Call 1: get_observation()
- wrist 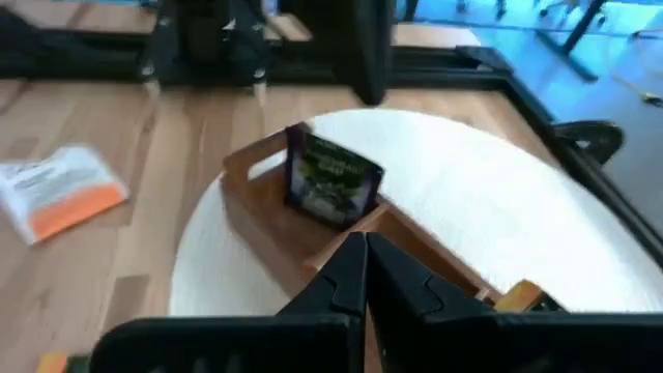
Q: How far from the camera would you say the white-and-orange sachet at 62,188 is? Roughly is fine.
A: ~0.25 m
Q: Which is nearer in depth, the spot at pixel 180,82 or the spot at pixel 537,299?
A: The spot at pixel 537,299
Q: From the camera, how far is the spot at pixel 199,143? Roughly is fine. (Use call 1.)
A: ~0.30 m
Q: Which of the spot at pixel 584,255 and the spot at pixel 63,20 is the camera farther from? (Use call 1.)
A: The spot at pixel 63,20
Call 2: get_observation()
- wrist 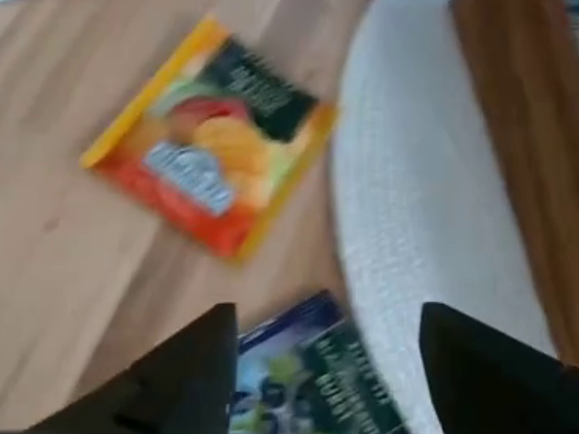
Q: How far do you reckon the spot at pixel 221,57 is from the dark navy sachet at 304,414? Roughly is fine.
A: ~0.14 m
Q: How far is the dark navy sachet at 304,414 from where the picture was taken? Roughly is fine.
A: ~0.17 m
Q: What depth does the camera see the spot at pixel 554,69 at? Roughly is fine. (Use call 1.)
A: ~2.40 m
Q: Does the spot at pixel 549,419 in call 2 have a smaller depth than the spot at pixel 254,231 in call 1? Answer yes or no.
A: Yes
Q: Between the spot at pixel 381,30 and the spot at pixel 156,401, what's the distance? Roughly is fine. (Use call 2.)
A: ~0.21 m
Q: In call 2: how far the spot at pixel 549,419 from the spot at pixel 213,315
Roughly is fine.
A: ~0.06 m
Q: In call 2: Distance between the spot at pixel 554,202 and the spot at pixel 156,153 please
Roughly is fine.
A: ~0.15 m
